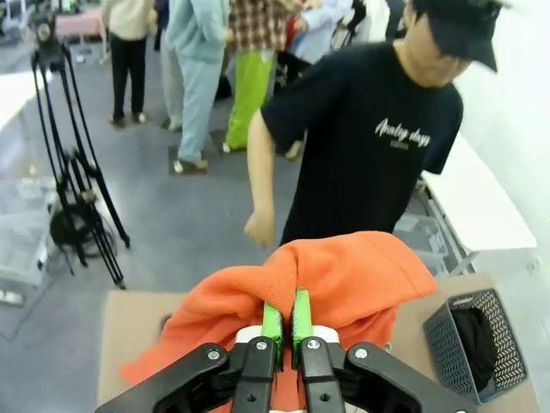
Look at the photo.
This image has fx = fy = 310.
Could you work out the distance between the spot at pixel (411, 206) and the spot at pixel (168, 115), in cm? Estimated: 228.5 centimetres.
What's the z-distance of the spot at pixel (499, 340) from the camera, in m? The spot at pixel (499, 340) sits about 0.650 metres away.
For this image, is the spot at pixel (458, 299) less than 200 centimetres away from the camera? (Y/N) Y
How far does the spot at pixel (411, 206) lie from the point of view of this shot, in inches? It's roughly 91.7 inches from the lens.
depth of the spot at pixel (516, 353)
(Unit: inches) It's about 22.8 inches away.
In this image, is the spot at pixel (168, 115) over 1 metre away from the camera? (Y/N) Y
